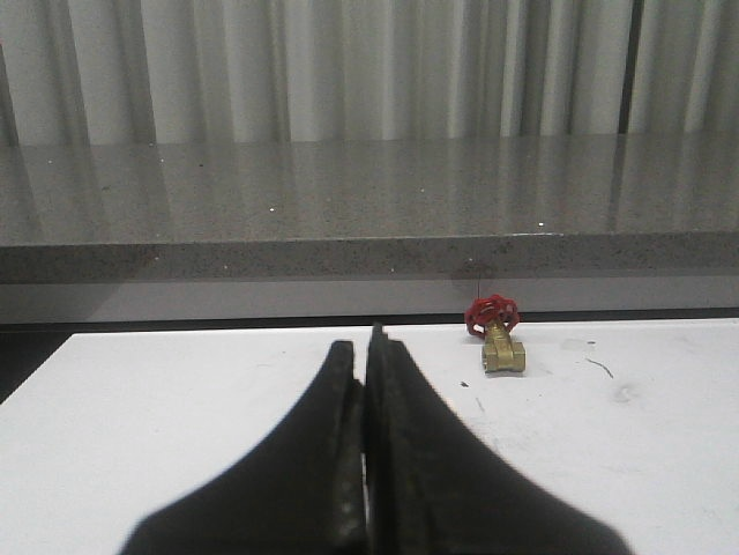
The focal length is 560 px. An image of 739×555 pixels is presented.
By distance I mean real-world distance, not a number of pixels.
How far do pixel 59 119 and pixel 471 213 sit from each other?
972 millimetres

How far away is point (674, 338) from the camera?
54.2 centimetres

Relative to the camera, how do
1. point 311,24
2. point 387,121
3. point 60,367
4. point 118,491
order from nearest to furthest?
1. point 118,491
2. point 60,367
3. point 311,24
4. point 387,121

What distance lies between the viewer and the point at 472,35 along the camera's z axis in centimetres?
110.0

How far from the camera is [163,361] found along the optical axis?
52.8cm

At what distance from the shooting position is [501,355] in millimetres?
485

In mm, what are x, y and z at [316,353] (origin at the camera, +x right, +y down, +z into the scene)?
(-51, 96, 534)

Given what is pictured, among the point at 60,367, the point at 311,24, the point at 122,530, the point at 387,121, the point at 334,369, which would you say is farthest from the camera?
the point at 387,121

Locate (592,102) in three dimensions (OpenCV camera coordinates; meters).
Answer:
(0.449, -0.301, 1.151)

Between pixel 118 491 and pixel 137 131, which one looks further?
pixel 137 131

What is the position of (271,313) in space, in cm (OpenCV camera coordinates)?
(-10.4, 6.5, 59.5)

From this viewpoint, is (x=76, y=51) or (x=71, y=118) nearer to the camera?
(x=76, y=51)

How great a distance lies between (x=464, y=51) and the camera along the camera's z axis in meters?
1.101

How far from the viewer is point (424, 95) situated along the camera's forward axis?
116.6 cm

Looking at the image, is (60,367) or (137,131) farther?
(137,131)

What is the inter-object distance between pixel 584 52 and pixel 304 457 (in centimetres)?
121.8

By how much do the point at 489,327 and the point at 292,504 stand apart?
47.8cm

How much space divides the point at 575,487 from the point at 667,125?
1.027 meters

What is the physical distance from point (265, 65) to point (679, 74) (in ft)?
2.732

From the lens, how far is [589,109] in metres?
1.161

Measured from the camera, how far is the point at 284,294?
585 mm

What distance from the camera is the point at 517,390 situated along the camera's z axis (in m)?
0.469

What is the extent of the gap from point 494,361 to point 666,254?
0.694 ft
